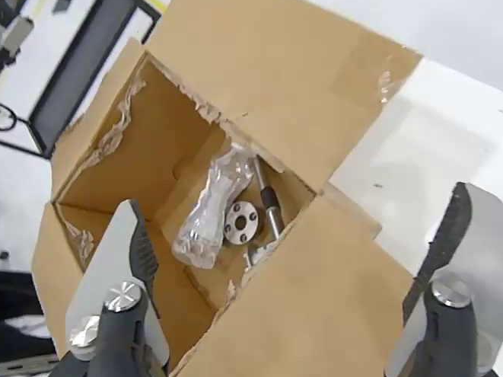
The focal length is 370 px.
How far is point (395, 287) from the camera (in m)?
0.238
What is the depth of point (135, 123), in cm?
47.6
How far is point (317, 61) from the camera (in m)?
0.282
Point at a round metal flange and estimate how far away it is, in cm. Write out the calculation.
Location: (243, 221)
Opposite edges: (240, 244), (244, 201)
Span in the image = sqrt((244 - 240)^2 + (244 - 201)^2) = 43 px
True span ≈ 5.6 cm
Distance = focal length * true span / span in the image = 370 * 5.6 / 43 = 48.2 cm
